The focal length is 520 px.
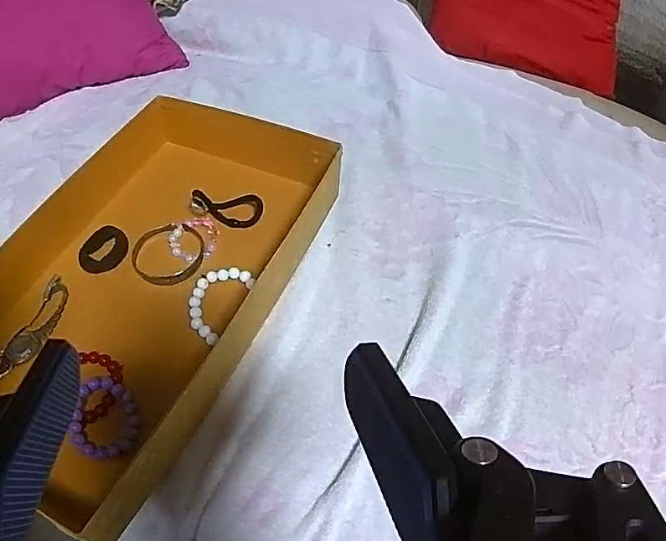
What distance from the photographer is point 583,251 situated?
19.35 inches

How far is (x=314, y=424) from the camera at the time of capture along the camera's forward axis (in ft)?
1.151

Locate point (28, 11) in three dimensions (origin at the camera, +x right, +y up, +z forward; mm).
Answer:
(-388, 343, 528)

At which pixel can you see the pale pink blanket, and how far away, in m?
[491,292], 0.442 m

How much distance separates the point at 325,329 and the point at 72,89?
488mm

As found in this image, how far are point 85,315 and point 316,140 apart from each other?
0.248 metres

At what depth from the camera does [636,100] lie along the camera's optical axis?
1.068 m

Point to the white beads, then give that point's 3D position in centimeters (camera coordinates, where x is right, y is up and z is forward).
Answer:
[212, 299], at (-9.4, -2.3, 39.8)

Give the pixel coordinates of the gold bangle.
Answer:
[167, 254]

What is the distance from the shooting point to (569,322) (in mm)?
428

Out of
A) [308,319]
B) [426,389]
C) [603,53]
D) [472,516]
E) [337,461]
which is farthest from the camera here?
[603,53]

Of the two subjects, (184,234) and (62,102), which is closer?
(184,234)

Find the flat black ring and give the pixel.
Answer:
(100, 249)

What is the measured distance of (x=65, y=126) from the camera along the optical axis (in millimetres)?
550

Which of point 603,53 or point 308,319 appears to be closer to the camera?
point 308,319

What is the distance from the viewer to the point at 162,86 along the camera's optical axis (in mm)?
636

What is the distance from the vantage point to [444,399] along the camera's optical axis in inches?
14.52

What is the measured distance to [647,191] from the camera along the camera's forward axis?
0.595m

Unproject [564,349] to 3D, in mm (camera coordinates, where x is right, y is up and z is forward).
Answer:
(201, -70, 408)

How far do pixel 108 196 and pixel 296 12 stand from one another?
484 mm

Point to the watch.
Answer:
(26, 340)

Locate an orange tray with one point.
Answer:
(286,238)

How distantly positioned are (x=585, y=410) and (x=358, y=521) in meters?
0.199
